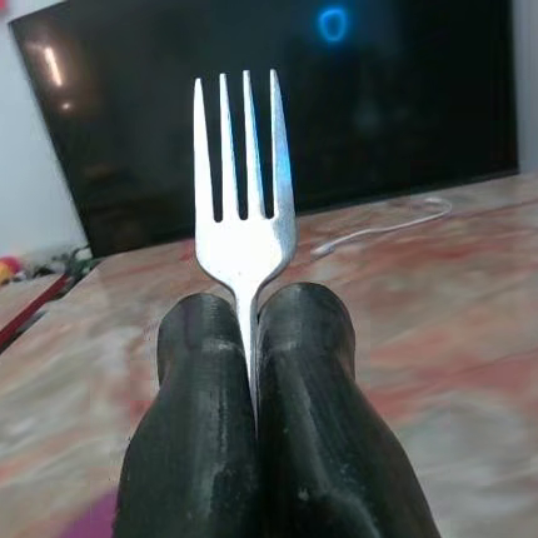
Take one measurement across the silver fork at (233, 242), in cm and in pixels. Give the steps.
Physical size ≈ 2.3 cm
Endpoints: (195, 243), (295, 242)
Size in pixels = √((295 - 195)² + (243 - 242)²) = 100 px
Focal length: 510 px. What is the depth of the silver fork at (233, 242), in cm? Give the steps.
Distance from the camera = focal length × physical size / size in pixels = 510 × 2.3 / 100 = 11.7 cm
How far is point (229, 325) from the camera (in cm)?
9.4
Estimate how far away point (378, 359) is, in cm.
40.7
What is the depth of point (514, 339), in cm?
38.5
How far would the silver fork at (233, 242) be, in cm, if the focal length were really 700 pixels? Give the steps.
Distance from the camera = focal length × physical size / size in pixels = 700 × 2.3 / 100 = 16.1 cm
